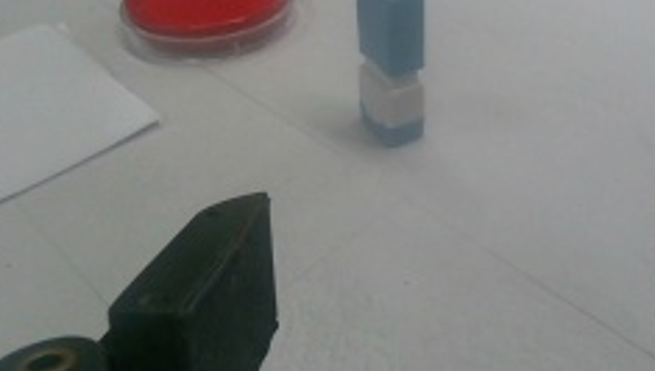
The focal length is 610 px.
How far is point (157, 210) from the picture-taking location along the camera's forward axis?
0.696 ft

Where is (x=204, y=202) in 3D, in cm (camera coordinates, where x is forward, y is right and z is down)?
(21.3, -4.1, 0.6)

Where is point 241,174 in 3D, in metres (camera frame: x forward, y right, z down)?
(0.223, -0.030, -0.004)

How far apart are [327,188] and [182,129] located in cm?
6.8

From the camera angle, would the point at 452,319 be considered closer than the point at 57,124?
Yes

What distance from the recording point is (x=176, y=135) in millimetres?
242

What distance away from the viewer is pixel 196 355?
0.231ft

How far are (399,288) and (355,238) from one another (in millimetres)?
24

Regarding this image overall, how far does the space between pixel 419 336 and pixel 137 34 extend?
192mm

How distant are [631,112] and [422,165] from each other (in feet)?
0.302

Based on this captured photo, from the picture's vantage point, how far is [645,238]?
18.4 cm

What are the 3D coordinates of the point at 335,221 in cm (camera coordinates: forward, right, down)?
(20.1, 0.3, 1.2)

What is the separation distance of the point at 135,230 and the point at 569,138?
0.159m

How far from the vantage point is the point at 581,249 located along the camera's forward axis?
0.183 meters

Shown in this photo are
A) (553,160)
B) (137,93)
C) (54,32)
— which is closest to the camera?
(553,160)

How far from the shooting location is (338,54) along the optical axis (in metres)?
0.277

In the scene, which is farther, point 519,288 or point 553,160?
point 553,160

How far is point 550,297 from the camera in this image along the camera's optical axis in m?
0.171

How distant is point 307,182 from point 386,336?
0.227 feet

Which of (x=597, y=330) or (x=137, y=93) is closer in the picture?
(x=597, y=330)

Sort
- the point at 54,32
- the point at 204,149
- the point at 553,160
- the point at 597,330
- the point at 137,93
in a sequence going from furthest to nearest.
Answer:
1. the point at 54,32
2. the point at 137,93
3. the point at 204,149
4. the point at 553,160
5. the point at 597,330

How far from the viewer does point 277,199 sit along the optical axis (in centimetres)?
21.2

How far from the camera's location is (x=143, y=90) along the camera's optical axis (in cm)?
26.6
